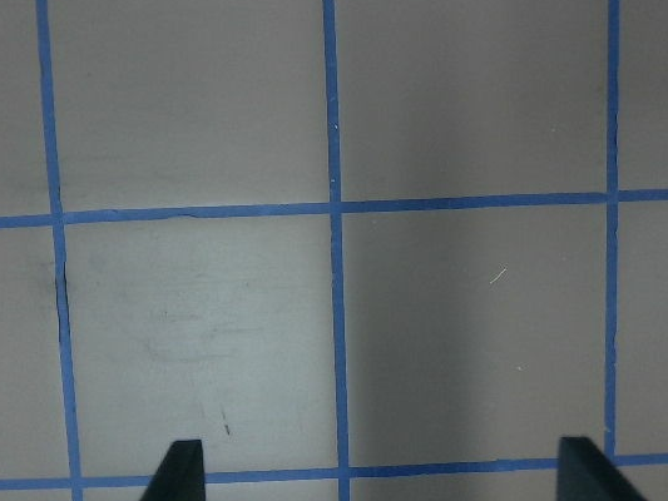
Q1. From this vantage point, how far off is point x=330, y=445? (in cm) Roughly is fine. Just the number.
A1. 53

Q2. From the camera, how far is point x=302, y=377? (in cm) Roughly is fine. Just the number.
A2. 52

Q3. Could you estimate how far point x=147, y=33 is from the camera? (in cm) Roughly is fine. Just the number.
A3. 49

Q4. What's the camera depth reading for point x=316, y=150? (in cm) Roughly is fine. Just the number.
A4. 50

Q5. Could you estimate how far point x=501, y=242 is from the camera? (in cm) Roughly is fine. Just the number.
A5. 51

